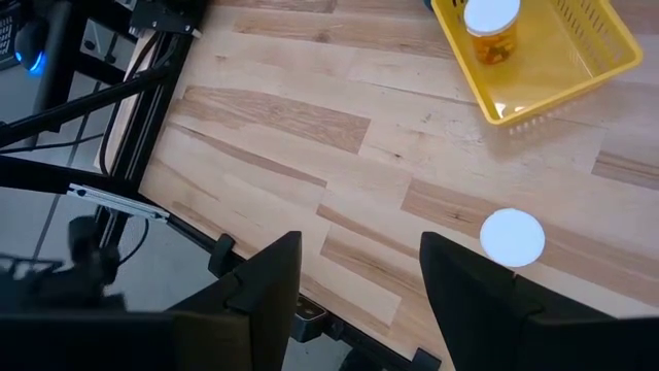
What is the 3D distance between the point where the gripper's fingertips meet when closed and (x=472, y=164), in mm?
277

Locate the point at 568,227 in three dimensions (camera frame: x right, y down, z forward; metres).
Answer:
(0.215, 0.036, 0.298)

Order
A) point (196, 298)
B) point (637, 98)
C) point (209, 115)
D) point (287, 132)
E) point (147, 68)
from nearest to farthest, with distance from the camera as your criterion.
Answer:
point (196, 298), point (637, 98), point (287, 132), point (209, 115), point (147, 68)

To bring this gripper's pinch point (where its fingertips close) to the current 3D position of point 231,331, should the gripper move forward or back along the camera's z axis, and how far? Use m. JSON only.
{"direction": "back", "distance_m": 0.058}

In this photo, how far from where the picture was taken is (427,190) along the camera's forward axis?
36.4cm

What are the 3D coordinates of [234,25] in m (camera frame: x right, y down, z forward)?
(-0.162, -0.275, 0.564)

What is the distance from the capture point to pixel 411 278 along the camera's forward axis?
0.36 m

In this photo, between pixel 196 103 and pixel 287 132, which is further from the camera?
pixel 196 103

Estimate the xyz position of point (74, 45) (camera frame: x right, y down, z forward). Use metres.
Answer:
(-0.605, -0.336, 0.786)

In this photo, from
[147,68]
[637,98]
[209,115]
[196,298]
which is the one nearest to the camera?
[196,298]

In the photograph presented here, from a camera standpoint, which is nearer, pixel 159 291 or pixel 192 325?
pixel 192 325

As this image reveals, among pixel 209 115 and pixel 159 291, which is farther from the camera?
pixel 159 291

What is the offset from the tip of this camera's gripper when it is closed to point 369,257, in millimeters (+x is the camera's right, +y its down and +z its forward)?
(35, 61, 274)

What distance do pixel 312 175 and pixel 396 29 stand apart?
8.33 inches

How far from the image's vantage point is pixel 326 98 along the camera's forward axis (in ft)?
1.47

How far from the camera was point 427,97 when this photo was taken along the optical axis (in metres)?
0.38

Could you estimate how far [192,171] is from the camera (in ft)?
1.82

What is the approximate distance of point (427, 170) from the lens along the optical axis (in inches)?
14.47

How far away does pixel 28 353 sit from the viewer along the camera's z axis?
0.04 m

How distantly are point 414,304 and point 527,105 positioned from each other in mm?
231

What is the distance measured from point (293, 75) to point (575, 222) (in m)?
0.38

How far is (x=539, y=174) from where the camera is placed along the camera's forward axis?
0.32 m

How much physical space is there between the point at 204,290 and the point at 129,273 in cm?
230.9

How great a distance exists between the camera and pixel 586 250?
290 millimetres

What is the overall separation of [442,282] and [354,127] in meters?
0.35

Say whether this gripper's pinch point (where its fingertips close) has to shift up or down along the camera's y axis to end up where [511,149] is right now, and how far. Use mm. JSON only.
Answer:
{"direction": "up", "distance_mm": 56}

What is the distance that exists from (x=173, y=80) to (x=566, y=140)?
0.61 meters
